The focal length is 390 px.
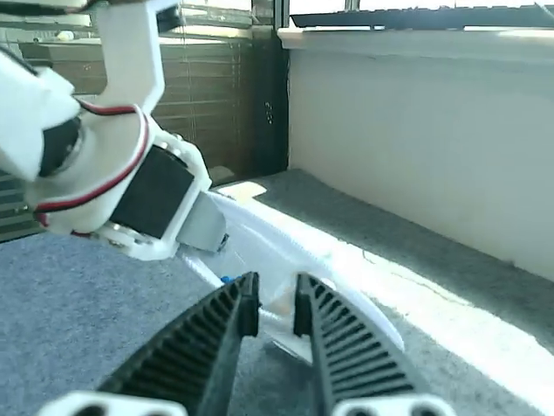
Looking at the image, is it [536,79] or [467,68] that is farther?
[467,68]

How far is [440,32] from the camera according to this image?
454 mm

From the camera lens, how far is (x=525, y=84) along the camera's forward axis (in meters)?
0.421

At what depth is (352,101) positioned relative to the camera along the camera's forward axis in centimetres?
63.6

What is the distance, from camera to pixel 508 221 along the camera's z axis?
1.560ft

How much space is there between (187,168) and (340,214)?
0.482 metres

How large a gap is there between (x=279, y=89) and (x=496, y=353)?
0.580m

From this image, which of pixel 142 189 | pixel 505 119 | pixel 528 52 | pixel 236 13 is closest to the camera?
pixel 142 189

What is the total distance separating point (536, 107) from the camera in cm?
41.8

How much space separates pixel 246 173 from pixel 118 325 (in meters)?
0.465

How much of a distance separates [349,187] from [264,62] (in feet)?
0.939

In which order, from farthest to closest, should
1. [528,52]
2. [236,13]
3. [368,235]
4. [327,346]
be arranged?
[236,13]
[368,235]
[528,52]
[327,346]

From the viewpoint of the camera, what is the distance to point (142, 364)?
0.275 ft

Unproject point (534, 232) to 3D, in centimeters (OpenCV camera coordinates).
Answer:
(30.0, 2.9, 45.3)

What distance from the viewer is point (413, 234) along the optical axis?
55.8cm

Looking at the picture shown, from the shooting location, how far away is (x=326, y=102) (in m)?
0.686

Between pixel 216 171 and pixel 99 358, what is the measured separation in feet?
1.541

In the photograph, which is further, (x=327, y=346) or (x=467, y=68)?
(x=467, y=68)

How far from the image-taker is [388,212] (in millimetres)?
625

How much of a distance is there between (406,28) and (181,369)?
0.510 m

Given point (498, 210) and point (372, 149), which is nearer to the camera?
point (498, 210)

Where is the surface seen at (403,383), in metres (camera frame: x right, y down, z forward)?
(0.026, 0.036, 0.080)

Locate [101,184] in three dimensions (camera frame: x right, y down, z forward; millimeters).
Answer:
(-60, -8, 136)
